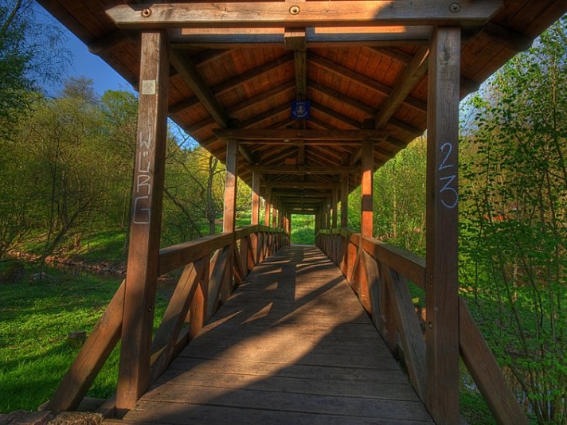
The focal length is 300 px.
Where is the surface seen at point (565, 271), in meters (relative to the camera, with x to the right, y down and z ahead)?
(3.13, 0.66, 3.26)

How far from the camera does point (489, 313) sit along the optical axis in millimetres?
4179

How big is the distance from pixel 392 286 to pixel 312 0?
2343mm

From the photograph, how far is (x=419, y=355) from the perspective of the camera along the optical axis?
2.08 m

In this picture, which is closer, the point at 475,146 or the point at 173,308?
the point at 173,308

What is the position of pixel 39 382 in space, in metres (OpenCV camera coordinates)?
(-2.47, 1.73, 3.06)

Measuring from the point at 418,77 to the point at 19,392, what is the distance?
4771mm

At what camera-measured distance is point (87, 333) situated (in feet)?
15.2

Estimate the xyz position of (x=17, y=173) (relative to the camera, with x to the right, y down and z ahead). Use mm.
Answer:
(-8339, -1237, 9491)

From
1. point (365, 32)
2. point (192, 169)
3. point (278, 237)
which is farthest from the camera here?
point (192, 169)

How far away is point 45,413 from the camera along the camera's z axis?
4.94ft

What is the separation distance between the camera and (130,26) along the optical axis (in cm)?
209

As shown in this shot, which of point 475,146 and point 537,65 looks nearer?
point 537,65

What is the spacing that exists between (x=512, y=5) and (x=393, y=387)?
8.81 feet

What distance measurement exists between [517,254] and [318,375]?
293 centimetres

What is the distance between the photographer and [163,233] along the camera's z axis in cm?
1230

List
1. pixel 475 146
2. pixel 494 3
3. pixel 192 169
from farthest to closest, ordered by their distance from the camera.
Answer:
pixel 192 169 → pixel 475 146 → pixel 494 3

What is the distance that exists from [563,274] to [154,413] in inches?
175

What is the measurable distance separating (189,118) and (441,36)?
3.40m

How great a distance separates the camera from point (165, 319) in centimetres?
228

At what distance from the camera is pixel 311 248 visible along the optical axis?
1552cm

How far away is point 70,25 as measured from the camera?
7.44 ft

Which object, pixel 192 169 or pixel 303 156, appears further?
pixel 192 169
